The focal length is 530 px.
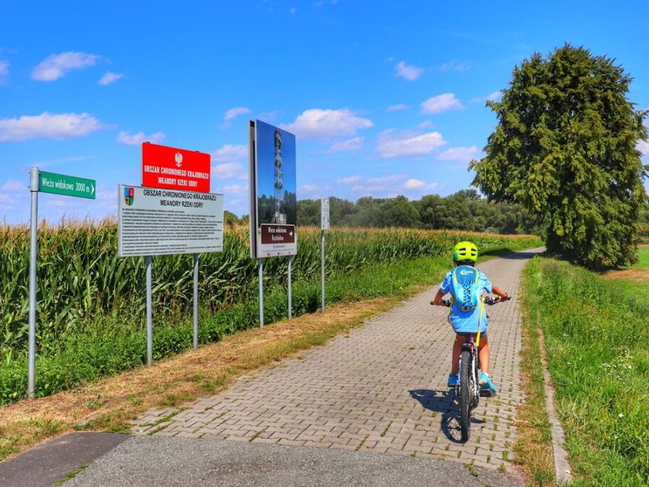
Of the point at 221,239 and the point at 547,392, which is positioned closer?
the point at 547,392

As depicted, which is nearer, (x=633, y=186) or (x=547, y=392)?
(x=547, y=392)

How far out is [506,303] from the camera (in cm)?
1506

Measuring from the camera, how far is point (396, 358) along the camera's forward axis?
8244 mm

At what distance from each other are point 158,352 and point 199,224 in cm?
215

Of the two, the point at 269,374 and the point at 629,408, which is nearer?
the point at 629,408

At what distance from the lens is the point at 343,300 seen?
49.1ft

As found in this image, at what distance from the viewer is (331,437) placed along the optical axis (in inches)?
189

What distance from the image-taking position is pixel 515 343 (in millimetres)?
9461

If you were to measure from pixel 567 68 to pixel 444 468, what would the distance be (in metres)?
38.4

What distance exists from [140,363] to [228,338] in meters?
2.31

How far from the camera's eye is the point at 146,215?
25.4ft

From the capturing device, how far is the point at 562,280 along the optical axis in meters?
16.9

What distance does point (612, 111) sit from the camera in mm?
35723

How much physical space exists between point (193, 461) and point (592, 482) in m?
3.01

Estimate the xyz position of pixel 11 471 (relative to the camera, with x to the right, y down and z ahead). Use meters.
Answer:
(-2.43, 1.77, 4.18)

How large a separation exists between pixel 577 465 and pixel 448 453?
3.25 ft

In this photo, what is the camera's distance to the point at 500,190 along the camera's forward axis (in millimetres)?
38954

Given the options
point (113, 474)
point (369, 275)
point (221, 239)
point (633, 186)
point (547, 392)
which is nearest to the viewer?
point (113, 474)

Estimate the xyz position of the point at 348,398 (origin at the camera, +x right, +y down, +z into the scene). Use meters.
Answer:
(0.28, 1.77, 6.06)

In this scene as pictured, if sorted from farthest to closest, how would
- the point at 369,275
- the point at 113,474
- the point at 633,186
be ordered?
the point at 633,186
the point at 369,275
the point at 113,474

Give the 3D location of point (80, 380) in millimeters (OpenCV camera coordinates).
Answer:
(-3044, 1706, 6686)

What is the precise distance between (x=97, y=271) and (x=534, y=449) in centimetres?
792
